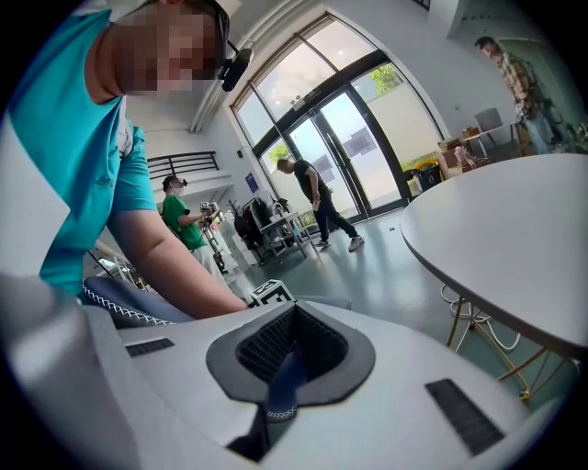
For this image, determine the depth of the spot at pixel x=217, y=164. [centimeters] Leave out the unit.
384.1
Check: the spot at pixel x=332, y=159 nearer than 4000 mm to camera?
Yes
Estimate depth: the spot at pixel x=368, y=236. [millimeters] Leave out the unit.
1817
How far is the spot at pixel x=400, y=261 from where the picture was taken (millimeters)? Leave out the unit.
1014
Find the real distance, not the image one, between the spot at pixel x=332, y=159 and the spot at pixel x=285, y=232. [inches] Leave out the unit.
70.1
